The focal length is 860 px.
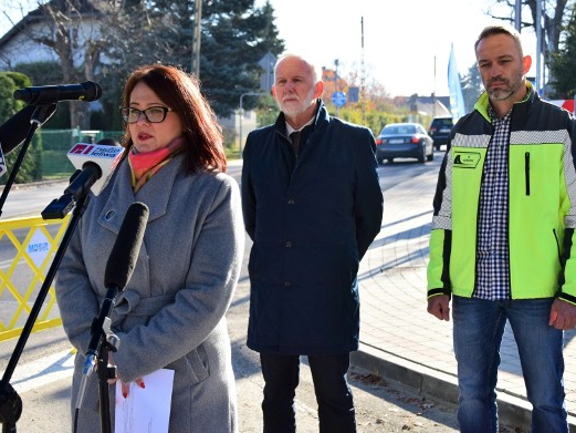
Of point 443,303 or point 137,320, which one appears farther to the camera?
point 443,303

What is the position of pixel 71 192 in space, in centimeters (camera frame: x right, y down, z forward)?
(-59, -7, 234)

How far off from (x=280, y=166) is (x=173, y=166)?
3.47ft

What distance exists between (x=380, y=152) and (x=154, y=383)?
30.2 m

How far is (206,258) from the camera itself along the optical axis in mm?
2944

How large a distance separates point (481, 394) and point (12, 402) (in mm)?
2272

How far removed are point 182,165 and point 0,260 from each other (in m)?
8.35

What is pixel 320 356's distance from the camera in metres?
3.95

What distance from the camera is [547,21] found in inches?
1531

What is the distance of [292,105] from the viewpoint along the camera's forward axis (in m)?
3.99

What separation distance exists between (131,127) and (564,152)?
5.93 ft

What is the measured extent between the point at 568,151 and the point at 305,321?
53.6 inches

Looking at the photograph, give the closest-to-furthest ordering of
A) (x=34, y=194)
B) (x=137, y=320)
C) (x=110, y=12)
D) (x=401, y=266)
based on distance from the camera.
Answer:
1. (x=137, y=320)
2. (x=401, y=266)
3. (x=34, y=194)
4. (x=110, y=12)

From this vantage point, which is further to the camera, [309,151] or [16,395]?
[309,151]

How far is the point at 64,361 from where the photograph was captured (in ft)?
21.9

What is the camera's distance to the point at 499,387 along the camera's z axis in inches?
219

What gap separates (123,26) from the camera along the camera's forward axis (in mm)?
39911

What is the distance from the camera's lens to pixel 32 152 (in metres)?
27.5

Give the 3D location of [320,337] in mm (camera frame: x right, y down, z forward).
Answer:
(145, 547, 3897)

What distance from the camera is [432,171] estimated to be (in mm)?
29146

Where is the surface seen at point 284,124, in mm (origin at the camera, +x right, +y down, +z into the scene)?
(-16, -442, 4125)

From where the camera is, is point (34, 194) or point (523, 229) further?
point (34, 194)

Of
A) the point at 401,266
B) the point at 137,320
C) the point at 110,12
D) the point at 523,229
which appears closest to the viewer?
the point at 137,320
